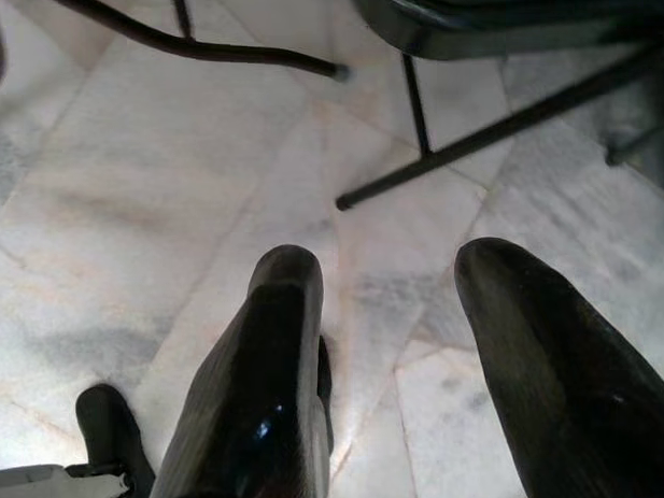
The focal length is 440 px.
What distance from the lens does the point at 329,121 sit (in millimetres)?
670

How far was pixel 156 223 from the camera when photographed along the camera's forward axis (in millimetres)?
656

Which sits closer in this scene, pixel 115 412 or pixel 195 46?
pixel 195 46

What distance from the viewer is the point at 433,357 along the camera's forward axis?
2.124 ft

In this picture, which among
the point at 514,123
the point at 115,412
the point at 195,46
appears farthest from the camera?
the point at 115,412

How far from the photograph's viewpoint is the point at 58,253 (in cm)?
65.2

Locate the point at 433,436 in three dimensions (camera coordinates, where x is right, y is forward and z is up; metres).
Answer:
(0.150, 0.640, -0.277)

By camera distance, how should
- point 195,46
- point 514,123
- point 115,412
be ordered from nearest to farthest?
point 514,123
point 195,46
point 115,412

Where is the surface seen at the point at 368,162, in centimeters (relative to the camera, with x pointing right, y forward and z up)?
(5.7, 66.6, 13.2)

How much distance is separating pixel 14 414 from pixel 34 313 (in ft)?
0.48

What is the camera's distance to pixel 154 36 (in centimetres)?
49.1

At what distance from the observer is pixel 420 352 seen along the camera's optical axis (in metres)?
0.65

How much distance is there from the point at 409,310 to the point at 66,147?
58.3 cm

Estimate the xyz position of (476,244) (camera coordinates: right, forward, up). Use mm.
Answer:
(33, 99, 1)

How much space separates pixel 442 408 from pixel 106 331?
513mm

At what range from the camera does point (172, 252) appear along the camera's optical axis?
0.65m

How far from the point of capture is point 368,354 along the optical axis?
0.65 metres

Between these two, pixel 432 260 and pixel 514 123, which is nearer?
pixel 514 123

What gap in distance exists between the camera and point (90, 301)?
2.118ft

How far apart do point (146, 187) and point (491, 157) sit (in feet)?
1.75

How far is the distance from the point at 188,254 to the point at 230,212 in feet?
0.29

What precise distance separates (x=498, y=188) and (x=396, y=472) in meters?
0.45

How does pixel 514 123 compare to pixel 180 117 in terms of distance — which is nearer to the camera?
pixel 514 123
